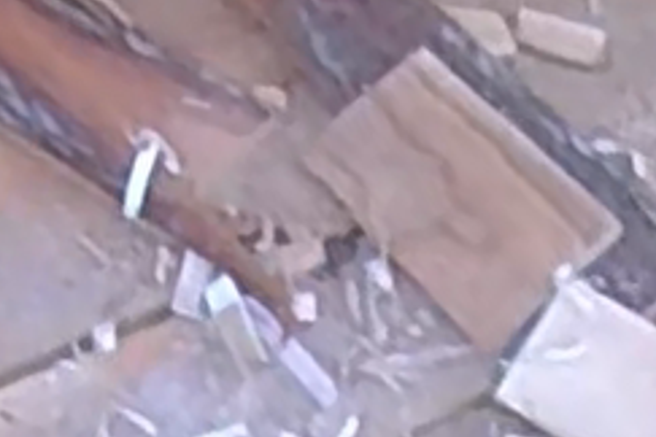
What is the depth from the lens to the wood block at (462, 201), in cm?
71.2
